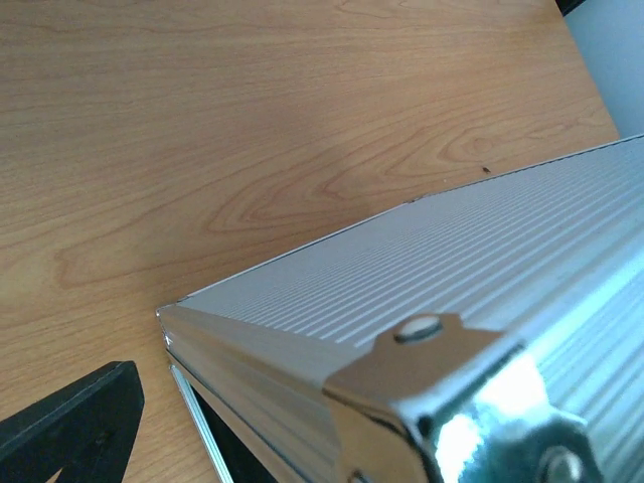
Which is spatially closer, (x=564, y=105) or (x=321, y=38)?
(x=321, y=38)

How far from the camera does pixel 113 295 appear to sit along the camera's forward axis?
236mm

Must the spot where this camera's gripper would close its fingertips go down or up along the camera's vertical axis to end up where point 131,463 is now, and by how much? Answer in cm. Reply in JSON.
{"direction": "down", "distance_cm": 8.9}

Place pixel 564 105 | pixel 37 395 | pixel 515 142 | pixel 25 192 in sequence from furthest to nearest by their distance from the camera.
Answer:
1. pixel 564 105
2. pixel 515 142
3. pixel 25 192
4. pixel 37 395

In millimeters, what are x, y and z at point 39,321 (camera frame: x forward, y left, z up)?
(217, 155, -43)

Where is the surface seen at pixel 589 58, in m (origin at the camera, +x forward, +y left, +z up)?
(0.612, -0.426, 0.291)

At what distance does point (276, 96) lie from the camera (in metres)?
0.32

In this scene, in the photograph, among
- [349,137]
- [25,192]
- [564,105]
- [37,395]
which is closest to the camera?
[37,395]

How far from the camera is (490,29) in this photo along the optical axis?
481 millimetres

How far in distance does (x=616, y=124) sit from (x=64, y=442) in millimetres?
774

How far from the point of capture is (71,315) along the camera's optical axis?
0.736ft

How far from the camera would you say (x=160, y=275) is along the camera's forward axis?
0.25 meters

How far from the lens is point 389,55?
0.39m

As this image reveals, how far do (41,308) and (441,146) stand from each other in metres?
0.35

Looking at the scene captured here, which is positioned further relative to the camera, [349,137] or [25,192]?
[349,137]

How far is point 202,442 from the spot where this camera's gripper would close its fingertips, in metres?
0.18

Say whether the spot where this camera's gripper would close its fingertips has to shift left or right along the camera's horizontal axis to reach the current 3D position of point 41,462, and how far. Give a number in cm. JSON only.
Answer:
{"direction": "left", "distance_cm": 4.5}

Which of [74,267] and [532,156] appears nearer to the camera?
[74,267]

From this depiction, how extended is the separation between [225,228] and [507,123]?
0.35 meters

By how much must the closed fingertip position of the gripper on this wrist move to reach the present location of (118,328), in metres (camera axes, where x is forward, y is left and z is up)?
(0.137, 0.120, -0.016)

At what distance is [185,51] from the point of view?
0.30m

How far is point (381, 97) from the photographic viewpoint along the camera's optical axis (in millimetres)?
373

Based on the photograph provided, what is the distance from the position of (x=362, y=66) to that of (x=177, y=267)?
0.836ft

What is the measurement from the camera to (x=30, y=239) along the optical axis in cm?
22.5

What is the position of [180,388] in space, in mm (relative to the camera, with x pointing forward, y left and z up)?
(229, 81, -85)

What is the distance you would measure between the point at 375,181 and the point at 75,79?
23.4 centimetres

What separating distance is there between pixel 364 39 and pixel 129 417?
1.272ft
